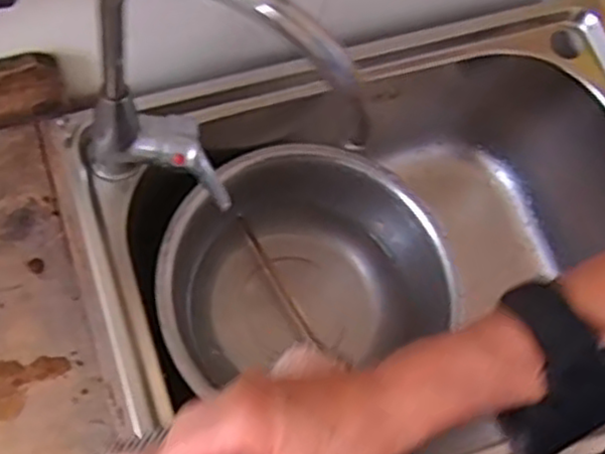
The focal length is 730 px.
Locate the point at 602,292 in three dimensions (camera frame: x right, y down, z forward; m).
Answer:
(0.130, 0.028, 0.337)

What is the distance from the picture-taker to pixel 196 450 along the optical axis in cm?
35.6

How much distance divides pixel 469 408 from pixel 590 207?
57.3 cm

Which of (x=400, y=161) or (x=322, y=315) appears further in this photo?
(x=400, y=161)

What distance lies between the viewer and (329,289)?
0.76m

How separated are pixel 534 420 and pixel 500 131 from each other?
524mm

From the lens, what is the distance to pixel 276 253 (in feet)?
2.52

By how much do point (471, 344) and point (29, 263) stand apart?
13.93 inches

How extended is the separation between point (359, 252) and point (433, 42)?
0.729 feet

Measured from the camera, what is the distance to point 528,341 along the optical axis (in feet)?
1.11

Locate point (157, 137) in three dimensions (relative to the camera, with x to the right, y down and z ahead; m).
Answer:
(-0.112, -0.069, 0.555)

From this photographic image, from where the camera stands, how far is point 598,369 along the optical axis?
33.8 centimetres

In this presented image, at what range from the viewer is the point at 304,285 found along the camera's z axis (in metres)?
0.76

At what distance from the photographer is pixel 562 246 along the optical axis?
0.85 metres

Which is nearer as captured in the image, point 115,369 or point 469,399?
point 469,399

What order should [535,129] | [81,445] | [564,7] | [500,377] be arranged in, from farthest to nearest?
[535,129] → [564,7] → [81,445] → [500,377]

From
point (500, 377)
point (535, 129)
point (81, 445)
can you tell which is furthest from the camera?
point (535, 129)

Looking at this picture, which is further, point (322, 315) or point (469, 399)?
point (322, 315)

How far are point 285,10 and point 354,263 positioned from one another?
1.551 ft

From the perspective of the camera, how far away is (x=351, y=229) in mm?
780

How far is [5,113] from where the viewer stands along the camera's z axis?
1.829 ft

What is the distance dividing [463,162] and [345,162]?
18.2cm

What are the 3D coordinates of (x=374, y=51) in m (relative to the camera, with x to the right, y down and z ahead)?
(0.065, -0.161, 0.679)
